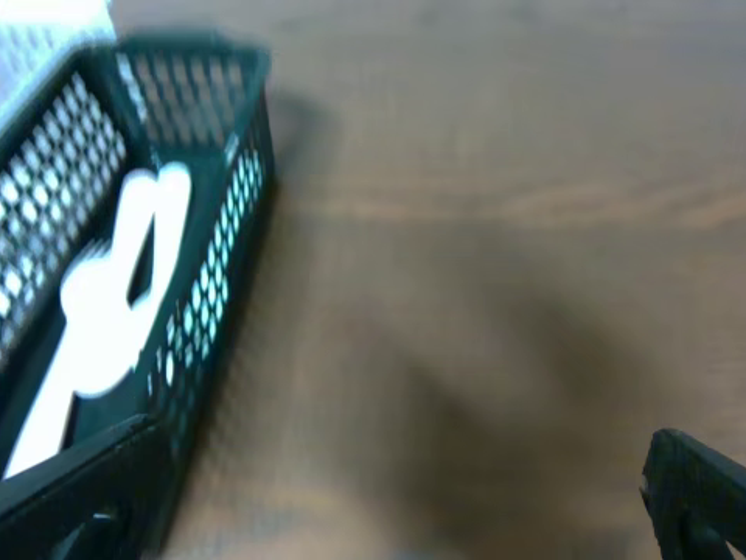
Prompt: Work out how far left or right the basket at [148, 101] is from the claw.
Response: 17.4 cm to the left

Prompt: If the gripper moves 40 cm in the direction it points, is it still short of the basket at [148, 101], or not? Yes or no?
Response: No

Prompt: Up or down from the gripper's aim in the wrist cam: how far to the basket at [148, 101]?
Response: 3.9 cm up

